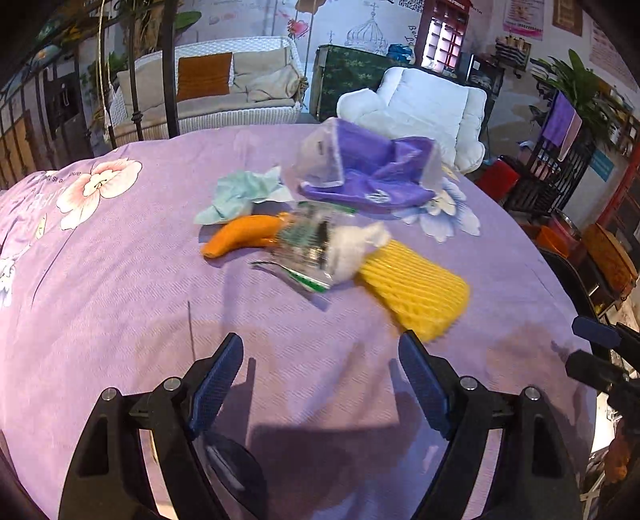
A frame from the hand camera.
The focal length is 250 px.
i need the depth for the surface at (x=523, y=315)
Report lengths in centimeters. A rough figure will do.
roughly 18 cm
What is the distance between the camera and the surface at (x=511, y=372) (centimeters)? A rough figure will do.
roughly 14 cm
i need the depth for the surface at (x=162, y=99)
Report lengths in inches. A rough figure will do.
roughly 40 in
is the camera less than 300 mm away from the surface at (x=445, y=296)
yes
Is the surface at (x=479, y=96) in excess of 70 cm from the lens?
yes
